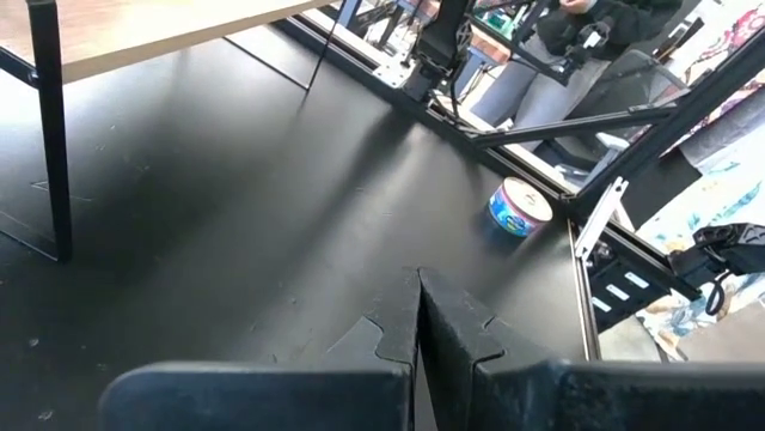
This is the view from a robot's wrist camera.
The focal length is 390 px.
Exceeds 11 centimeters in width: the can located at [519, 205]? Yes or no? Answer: No
